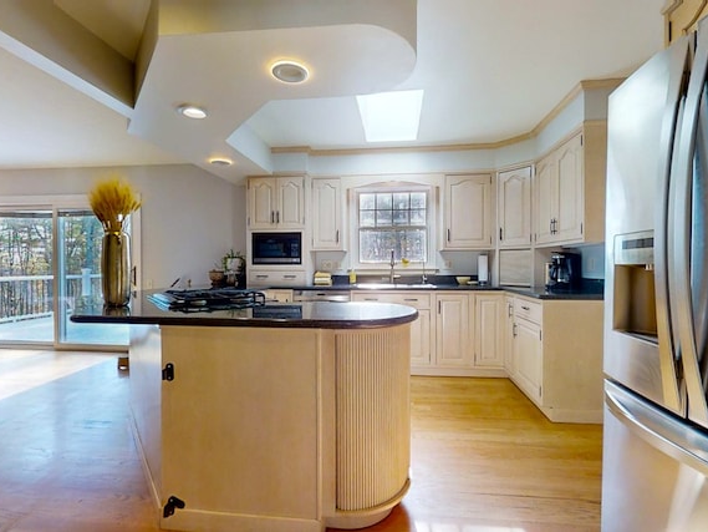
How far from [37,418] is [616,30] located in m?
4.71

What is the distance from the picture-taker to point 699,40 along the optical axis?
2.47 feet

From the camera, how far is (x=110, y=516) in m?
1.74

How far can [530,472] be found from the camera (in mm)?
2048

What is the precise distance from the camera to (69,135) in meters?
3.65

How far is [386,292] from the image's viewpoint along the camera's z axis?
3736 millimetres

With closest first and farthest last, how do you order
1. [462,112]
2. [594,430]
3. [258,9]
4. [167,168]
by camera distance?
[258,9] < [594,430] < [462,112] < [167,168]

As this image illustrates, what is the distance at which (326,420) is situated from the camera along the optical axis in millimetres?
1566

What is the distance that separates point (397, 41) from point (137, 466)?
8.78ft

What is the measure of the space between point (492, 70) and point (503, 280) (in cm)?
216

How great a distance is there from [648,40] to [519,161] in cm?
158

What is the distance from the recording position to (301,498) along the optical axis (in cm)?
155

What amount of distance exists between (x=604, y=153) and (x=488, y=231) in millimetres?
1419

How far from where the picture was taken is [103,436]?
251 cm

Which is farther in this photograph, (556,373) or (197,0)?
(556,373)

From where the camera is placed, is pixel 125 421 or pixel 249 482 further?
pixel 125 421

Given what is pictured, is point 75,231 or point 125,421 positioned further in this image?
point 75,231

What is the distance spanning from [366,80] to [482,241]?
8.30ft

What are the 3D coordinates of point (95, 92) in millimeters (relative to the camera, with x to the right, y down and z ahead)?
(-1530, -1025, 2181)

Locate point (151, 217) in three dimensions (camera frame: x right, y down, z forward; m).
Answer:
(-2.59, -0.62, 4.71)

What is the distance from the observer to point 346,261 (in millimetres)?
4432

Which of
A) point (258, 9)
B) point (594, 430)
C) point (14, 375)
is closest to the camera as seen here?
point (258, 9)

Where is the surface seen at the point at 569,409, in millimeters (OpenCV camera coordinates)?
(1640, 1087, 2720)
